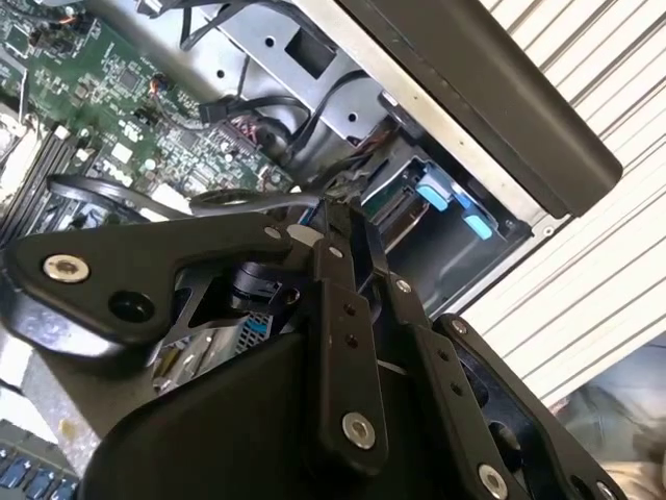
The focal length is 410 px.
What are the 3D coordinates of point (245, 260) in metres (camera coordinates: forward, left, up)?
(0.099, 0.021, -0.003)

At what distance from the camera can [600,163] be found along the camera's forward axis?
0.179m

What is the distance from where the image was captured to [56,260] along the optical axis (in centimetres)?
6.7

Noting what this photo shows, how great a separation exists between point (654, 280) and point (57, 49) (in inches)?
21.49

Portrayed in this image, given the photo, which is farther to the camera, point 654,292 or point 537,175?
point 654,292

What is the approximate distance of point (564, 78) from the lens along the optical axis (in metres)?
0.318

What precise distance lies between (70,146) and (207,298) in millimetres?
290

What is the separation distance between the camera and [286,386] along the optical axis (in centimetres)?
7.4

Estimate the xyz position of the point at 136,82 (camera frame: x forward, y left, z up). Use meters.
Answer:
(0.309, 0.147, 0.126)

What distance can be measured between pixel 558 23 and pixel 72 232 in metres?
0.351

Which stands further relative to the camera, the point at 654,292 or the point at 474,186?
the point at 654,292

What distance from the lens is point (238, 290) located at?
104 mm

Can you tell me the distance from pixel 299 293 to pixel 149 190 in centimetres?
28.0

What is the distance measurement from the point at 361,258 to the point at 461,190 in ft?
0.299

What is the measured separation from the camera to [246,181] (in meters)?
0.339

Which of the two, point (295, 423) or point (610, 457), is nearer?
point (295, 423)

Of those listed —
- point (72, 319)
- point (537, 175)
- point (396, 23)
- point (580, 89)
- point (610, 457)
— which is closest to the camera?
point (72, 319)

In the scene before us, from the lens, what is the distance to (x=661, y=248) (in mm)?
374

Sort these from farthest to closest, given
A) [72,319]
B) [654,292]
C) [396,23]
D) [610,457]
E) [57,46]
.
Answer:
[610,457] → [654,292] → [57,46] → [396,23] → [72,319]

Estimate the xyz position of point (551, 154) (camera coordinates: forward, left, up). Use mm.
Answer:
(177, -95, 41)

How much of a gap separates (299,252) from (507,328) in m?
0.367

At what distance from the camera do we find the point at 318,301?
0.295 ft

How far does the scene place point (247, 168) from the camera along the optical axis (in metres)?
0.334
